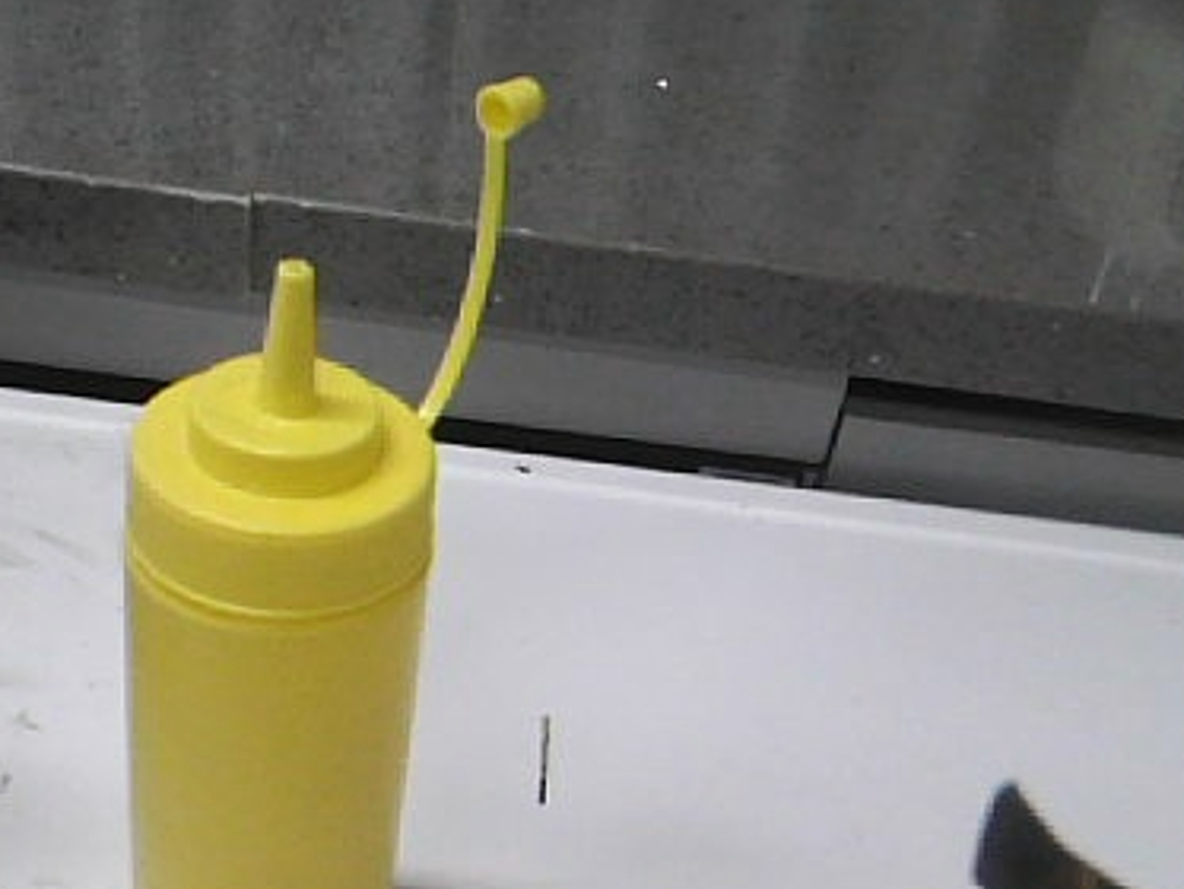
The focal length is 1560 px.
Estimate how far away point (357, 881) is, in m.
0.35
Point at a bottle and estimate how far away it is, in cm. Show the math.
Location: (284, 471)
Edge pixels: (127, 525), (423, 580)
Span in pixels = √((423 − 127)² + (580 − 525)²) = 301 px
True span ≈ 5.8 cm
Distance from the camera = focal length × true span / span in pixels = 1560 × 5.8 / 301 = 30.1 cm
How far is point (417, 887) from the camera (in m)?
0.43
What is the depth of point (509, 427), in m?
0.61
